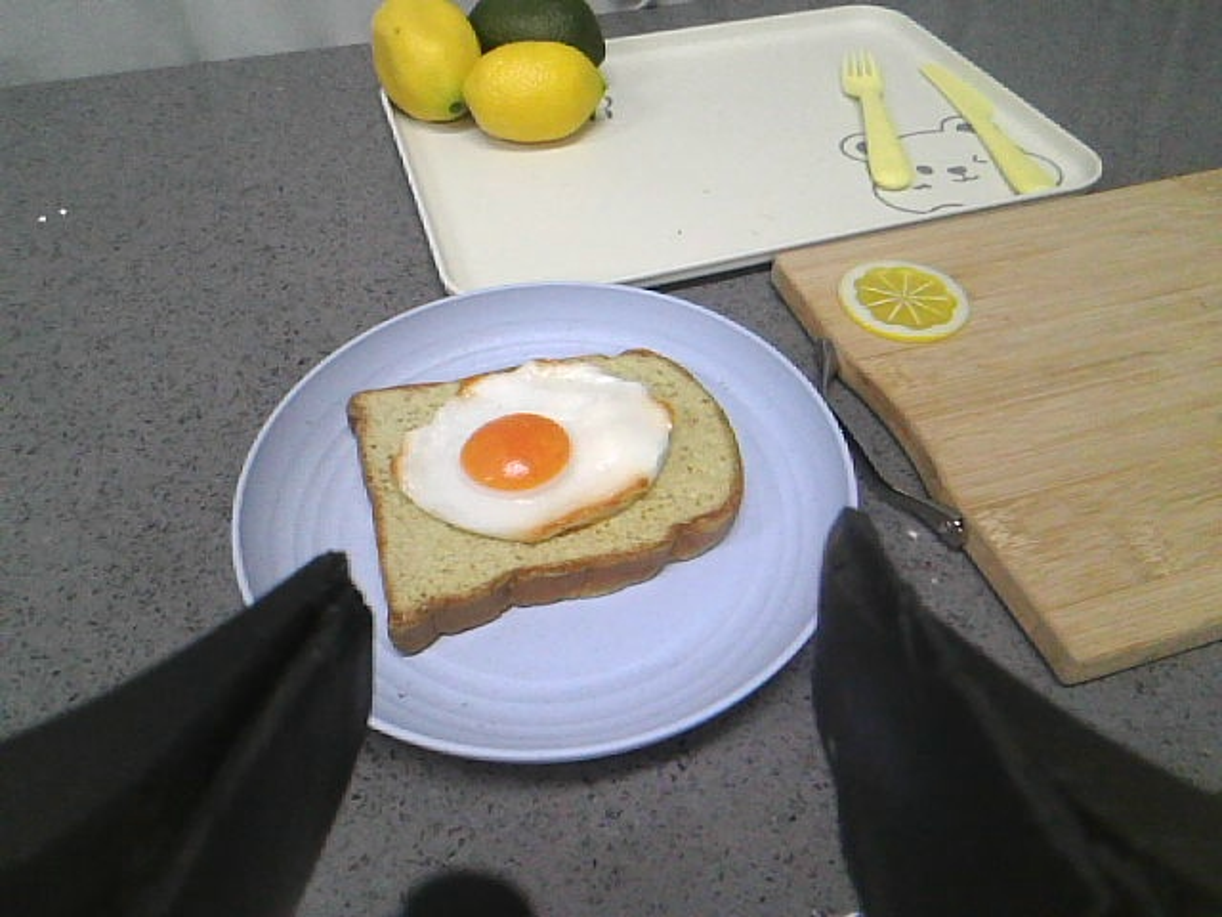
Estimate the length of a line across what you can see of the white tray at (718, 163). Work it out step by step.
Physical span ≈ 37.6 cm
Edge pixels: (418, 207), (1000, 86)
Span in the image = √((1000 - 418)² + (207 - 86)²) = 594 px
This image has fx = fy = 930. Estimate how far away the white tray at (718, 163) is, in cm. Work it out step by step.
Depth = focal length · physical span / span in the image = 930 · 37.6 / 594 = 58.9 cm
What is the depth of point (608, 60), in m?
0.651
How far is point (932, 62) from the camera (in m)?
0.642
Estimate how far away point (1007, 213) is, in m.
0.488
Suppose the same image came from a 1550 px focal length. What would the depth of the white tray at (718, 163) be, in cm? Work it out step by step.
Depth = focal length · physical span / span in the image = 1550 · 37.6 / 594 = 98.1 cm
